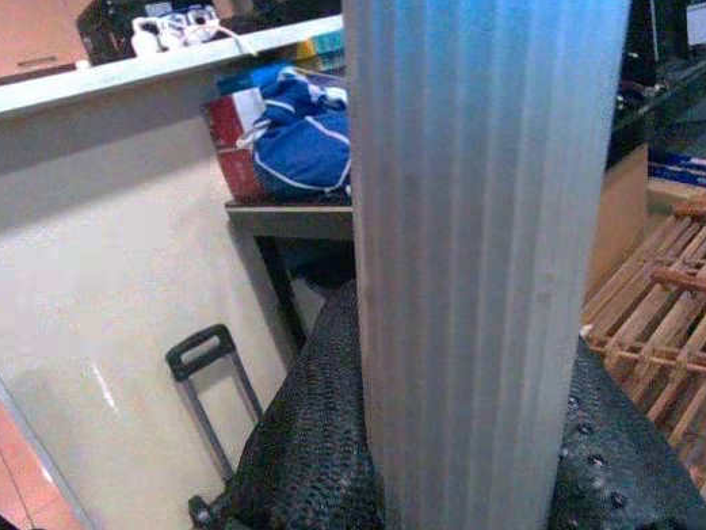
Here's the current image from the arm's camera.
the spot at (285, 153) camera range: 102.9 centimeters
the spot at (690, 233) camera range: 95.9 centimeters
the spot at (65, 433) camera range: 111.5 centimeters
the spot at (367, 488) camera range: 6.1 centimeters
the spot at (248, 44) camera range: 106.4 centimeters
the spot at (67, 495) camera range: 112.5 centimeters
